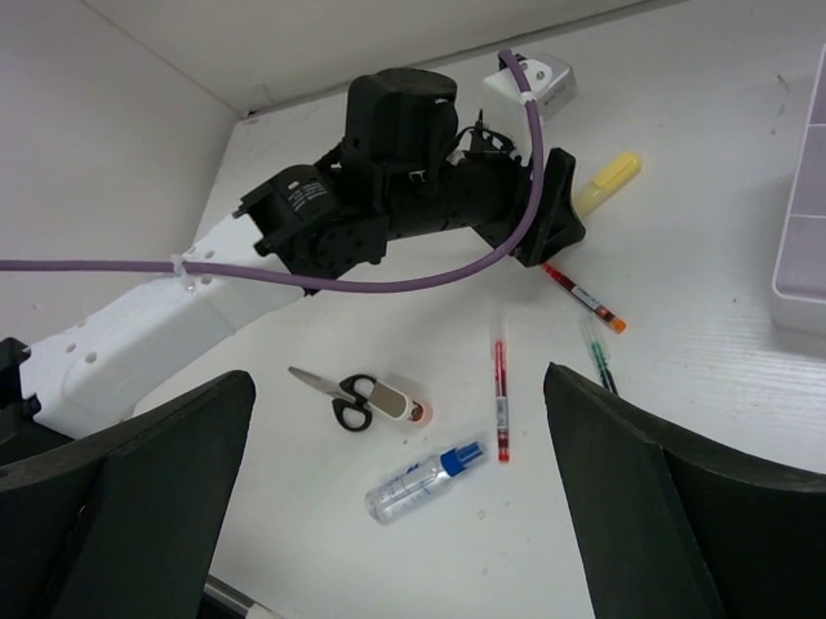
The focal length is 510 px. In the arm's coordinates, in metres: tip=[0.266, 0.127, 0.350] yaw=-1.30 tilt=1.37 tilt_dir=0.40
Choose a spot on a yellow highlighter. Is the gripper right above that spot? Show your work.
Yellow highlighter: at (626, 167)
Where the gripper would land: (634, 493)
Error right in the picture: about 0.052 m
Error up in the picture: about 0.289 m
Picture right, in the arm's axes = (cos(yaw), sin(yaw)) = (cos(-1.30), sin(-1.30)) = (0.267, -0.964)
Picture up, in the arm's axes = (-sin(yaw), cos(yaw)) = (0.964, 0.267)
Move = error right * picture right + error up * picture up = 0.052 * (0.267, -0.964) + 0.289 * (0.964, 0.267) = (0.292, 0.027) m
New position = tip + move = (0.266, 0.127) + (0.292, 0.027) = (0.558, 0.154) m
Length of the move = sqrt(0.292^2 + 0.027^2) = 0.293 m
Lined up (within 0.02 m)? 0.293 >= 0.02, so no
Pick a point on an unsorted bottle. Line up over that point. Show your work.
Unsorted bottle: at (429, 477)
Where the gripper would land: (634, 493)
Error right in the picture: about -0.170 m
Error up in the picture: about 0.022 m
Picture right, in the arm's axes = (cos(yaw), sin(yaw)) = (cos(-1.30), sin(-1.30)) = (0.267, -0.964)
Picture up, in the arm's axes = (-sin(yaw), cos(yaw)) = (0.964, 0.267)
Move = error right * picture right + error up * picture up = -0.170 * (0.267, -0.964) + 0.022 * (0.964, 0.267) = (-0.024, 0.170) m
New position = tip + move = (0.266, 0.127) + (-0.024, 0.170) = (0.242, 0.297) m
Length of the move = sqrt((-0.024)^2 + 0.170^2) = 0.172 m
Lined up before the move (within 0.02 m)? 0.172 >= 0.02, so no
